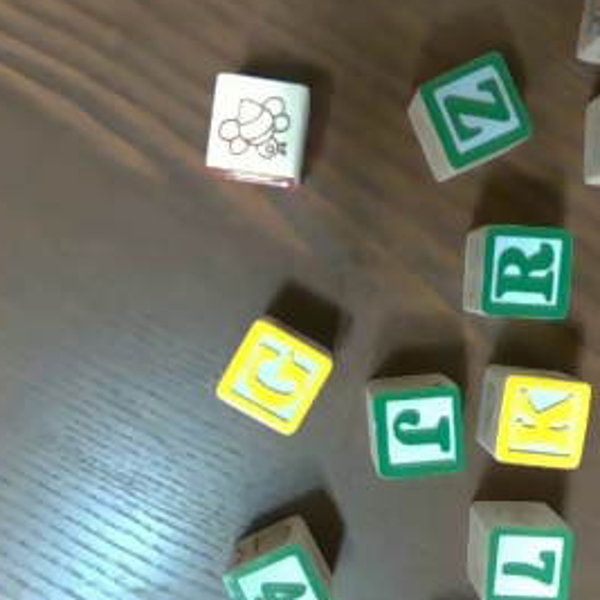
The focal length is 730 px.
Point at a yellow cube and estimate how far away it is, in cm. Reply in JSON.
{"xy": [277, 369], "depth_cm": 24.5}
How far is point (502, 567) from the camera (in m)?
0.254
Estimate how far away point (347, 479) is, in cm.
28.0
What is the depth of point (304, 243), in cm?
27.1
